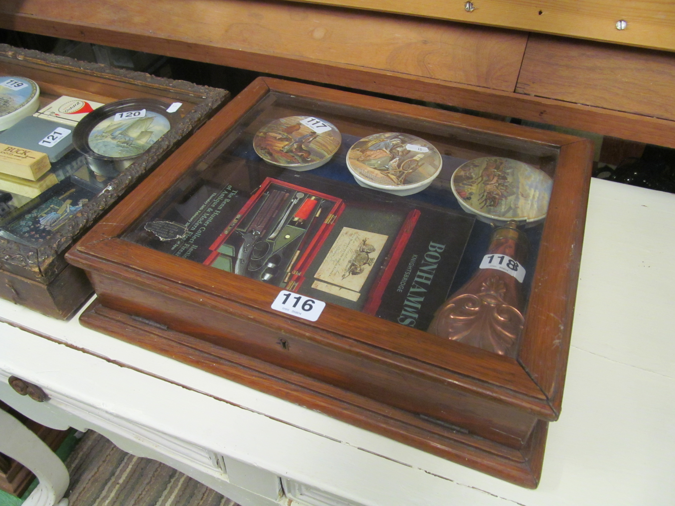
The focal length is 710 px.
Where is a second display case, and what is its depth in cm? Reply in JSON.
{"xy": [359, 268], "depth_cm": 70.7}
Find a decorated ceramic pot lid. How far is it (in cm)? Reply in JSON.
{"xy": [121, 132], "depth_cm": 88.4}
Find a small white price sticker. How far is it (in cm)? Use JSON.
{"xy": [298, 306], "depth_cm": 64.4}
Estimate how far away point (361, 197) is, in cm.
78.2
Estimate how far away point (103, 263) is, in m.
0.681
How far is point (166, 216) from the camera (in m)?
0.738
